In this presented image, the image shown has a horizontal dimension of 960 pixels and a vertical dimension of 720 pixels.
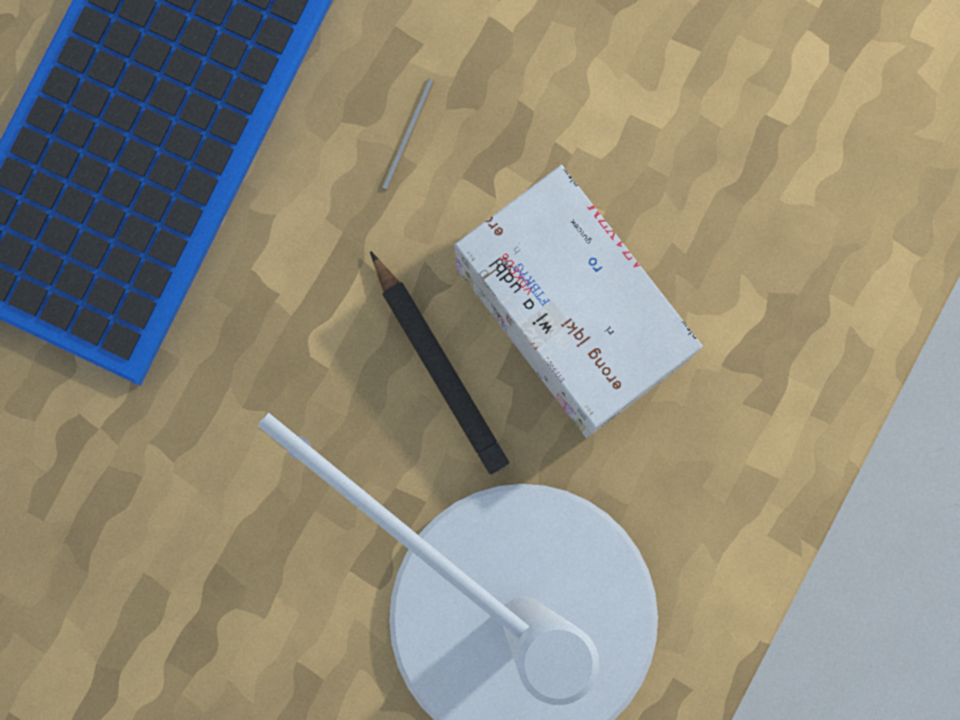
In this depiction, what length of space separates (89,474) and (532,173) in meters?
0.30

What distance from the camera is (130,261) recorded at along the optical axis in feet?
3.05

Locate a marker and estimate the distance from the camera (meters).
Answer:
(440,369), 0.925 meters

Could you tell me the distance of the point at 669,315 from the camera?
2.844 ft

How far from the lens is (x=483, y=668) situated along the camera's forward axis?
0.91 metres

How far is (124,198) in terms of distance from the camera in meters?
0.93

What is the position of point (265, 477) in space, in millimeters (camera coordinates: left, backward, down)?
(118, -931, 64)

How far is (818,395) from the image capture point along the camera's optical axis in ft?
3.07

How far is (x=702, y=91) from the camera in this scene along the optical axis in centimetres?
95.7

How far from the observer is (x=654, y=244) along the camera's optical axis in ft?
3.10

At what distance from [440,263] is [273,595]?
0.20 m

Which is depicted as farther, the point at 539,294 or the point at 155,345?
the point at 155,345

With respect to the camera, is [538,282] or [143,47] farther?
[143,47]

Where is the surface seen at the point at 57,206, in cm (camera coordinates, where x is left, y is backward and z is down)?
(23.2, -93.2, -8.4)

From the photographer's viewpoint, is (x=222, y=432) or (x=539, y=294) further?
(x=222, y=432)

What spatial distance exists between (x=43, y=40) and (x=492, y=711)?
451 mm

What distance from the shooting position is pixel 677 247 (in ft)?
3.10

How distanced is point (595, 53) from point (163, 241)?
264mm
